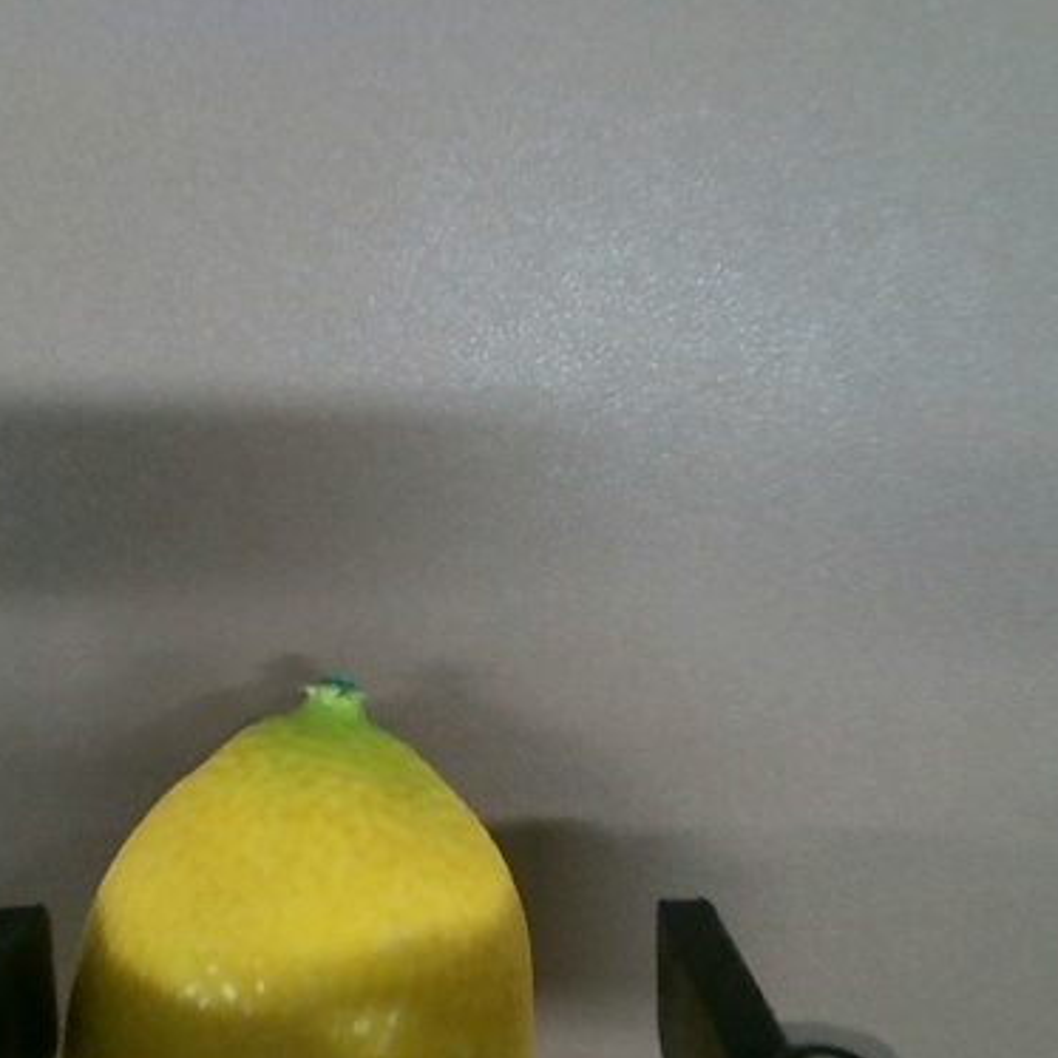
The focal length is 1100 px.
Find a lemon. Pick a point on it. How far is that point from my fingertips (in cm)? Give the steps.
Where the fingertips would meet: at (357, 926), depth: about 16.4 cm
Lemon: at (299, 997), depth: about 12.2 cm
Forward = object depth - fingertip depth = 12.2 - 16.4 = -4.2 cm
Right of the fingertips: about -0.4 cm
Down from the fingertips: about -0.7 cm
Distance = sqrt(forward^2 + right^2 + down^2) = sqrt((-4.2)^2 + (-0.4)^2 + (-0.7)^2) = 4.3 cm
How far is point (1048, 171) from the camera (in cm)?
16.5
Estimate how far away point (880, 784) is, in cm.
17.5
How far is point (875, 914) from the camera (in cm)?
17.8
